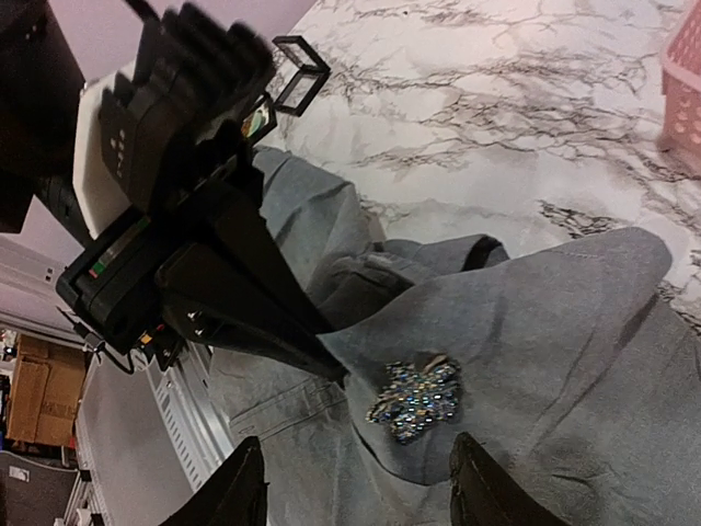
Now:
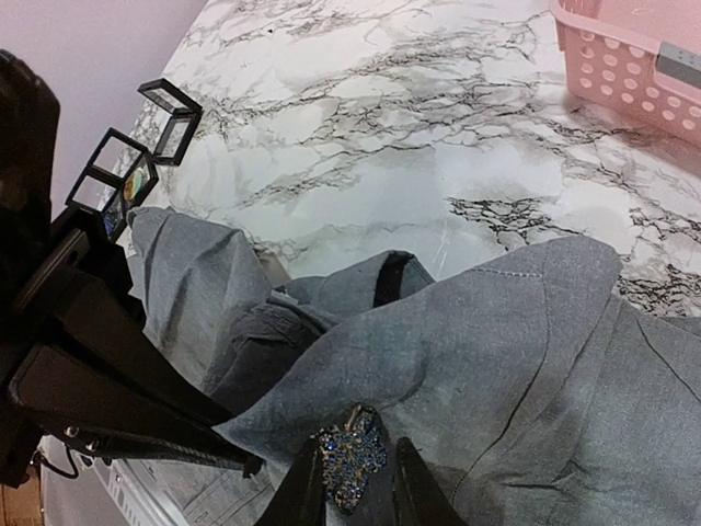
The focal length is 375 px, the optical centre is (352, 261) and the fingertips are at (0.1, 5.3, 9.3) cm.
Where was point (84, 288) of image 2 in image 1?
[237, 202]
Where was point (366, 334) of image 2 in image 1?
[455, 289]
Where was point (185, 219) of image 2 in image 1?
[303, 164]
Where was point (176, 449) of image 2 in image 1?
[280, 346]
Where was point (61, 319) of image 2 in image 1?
[213, 223]
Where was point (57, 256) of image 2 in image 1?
[215, 171]
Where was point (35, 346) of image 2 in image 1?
[187, 242]
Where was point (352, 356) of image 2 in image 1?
[441, 304]
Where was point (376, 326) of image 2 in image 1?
[464, 284]
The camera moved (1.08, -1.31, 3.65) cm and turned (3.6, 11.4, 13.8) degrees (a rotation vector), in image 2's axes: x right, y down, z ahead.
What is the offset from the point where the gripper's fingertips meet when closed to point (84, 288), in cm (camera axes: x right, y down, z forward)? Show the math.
Same point in image 1: (237, 202)
Lens distortion: too large to triangulate
Depth ≈ 9.5 cm
Right of the camera ≈ -8.2 cm
Down from the camera ≈ 0.8 cm
From the fingertips = (right, down, depth) − fingertips = (-8.2, 0.8, 9.5) − (0.1, 5.3, 9.3) = (-8.3, -4.5, 0.2) cm
Is that point where the fingertips would close? no
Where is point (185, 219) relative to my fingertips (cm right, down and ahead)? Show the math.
Same point in image 1: (303, 164)
Lens distortion: too large to triangulate
Depth ≈ 27.8 cm
Right of the camera ≈ -13.3 cm
Down from the camera ≈ -3.3 cm
From the fingertips = (right, down, depth) − fingertips = (-13.3, -3.3, 27.8) − (0.1, 5.3, 9.3) = (-13.4, -8.6, 18.5) cm
Is that point where the fingertips would close? no
